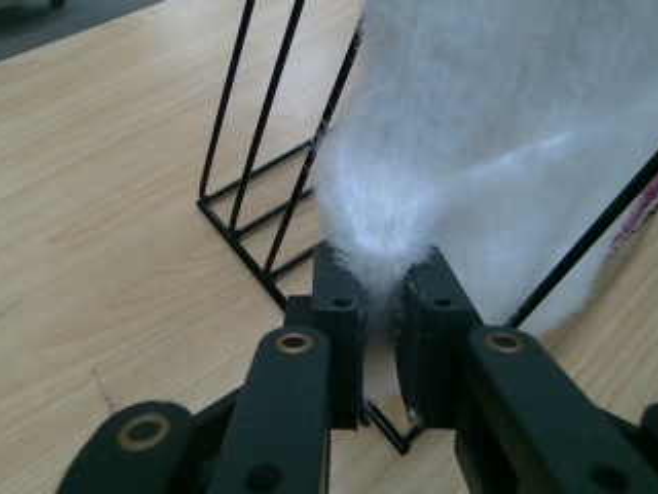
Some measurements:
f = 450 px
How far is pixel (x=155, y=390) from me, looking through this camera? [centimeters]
18.7 cm
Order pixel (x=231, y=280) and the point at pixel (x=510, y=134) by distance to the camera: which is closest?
the point at pixel (x=510, y=134)
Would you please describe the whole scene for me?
A dark two-jawed gripper reaches in from the bottom of the photo, with its jaws around the edge of a fluffy white material. A black wire frame stands around the material on a light wood-grain surface. A strip of grey shows beyond the surface in the top left corner.
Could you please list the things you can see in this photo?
I can see a dark gripper, a fluffy white piece of material, a black wire frame and a light wood-grain surface.
